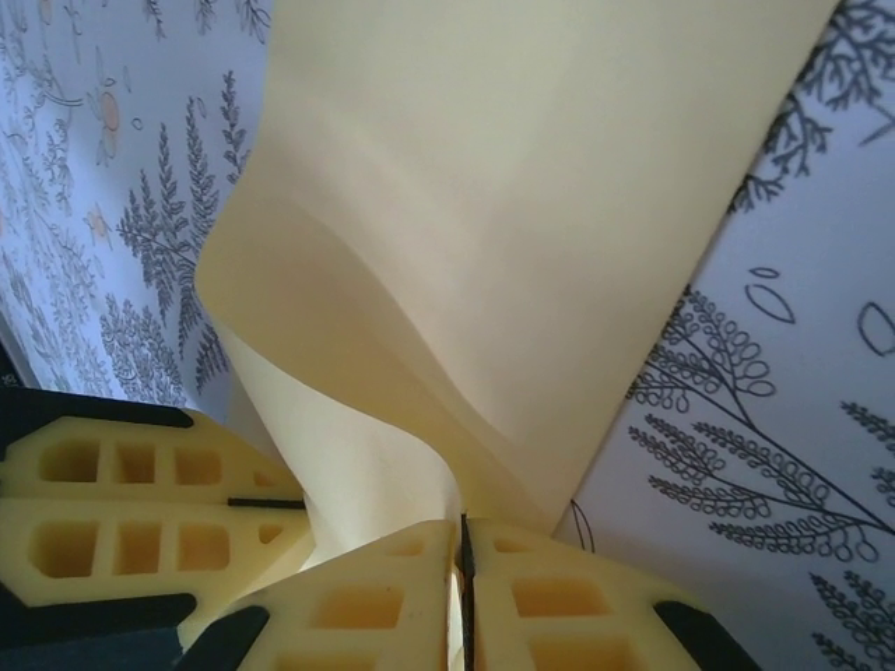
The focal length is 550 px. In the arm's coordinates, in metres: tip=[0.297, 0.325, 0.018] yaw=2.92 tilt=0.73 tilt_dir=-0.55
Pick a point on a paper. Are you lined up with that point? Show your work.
Paper: pixel (464, 229)
Spot straight below the gripper: (484, 523)
Error right in the picture ≈ -0.003 m
Error up in the picture ≈ 0.053 m
Picture right, in the arm's axes = (cos(yaw), sin(yaw)) = (cos(2.92), sin(2.92)) = (-0.976, 0.220)
Picture up, in the arm's axes = (-sin(yaw), cos(yaw)) = (-0.220, -0.976)
Move = error right · picture right + error up · picture up = -0.003 · (-0.976, 0.220) + 0.053 · (-0.220, -0.976) = (-0.009, -0.052) m
New position = tip + move = (0.297, 0.325) + (-0.009, -0.052) = (0.288, 0.273) m
Distance to move = √((-0.009)² + (-0.052)²) = 0.053 m
Lined up (within 0.02 m)? 0.053 ≥ 0.02, so no
